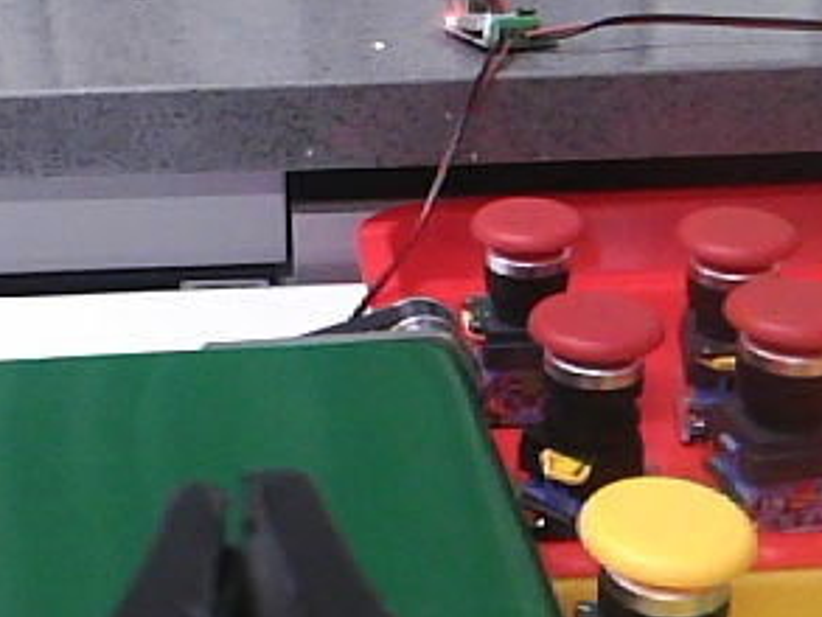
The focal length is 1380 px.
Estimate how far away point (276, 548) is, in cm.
9.8
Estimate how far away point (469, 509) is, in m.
0.333
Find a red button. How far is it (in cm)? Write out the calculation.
Position in the image: (582, 326)
Opposite edges: (531, 329), (660, 329)
Apparent size = 660 − 531 = 129 px
Real size ≈ 3.6 cm
Distance = focal length × real size / apparent size = 1380 × 3.6 / 129 = 38.5 cm
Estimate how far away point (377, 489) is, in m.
0.342
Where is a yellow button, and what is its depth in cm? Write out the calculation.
Position in the image: (669, 534)
Opposite edges: (579, 534), (753, 534)
Apparent size = 753 − 579 = 174 px
Real size ≈ 3.8 cm
Distance = focal length × real size / apparent size = 1380 × 3.8 / 174 = 30.1 cm
